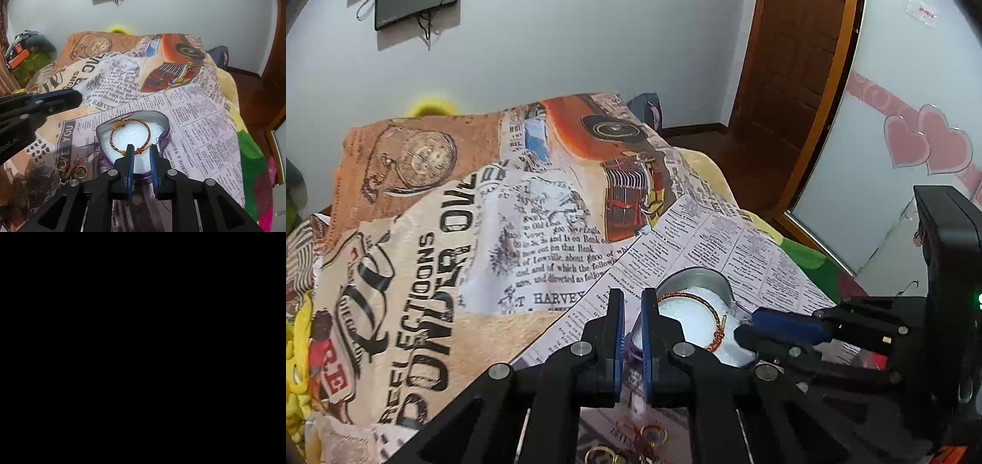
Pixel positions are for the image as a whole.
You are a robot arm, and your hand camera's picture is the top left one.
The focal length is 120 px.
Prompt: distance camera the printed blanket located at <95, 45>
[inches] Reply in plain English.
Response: I'd estimate 19.1 inches.

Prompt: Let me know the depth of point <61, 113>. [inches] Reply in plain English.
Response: Roughly 8.8 inches from the viewpoint.

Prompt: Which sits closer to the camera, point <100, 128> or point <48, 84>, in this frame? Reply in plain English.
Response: Point <100, 128> is nearer the lens.

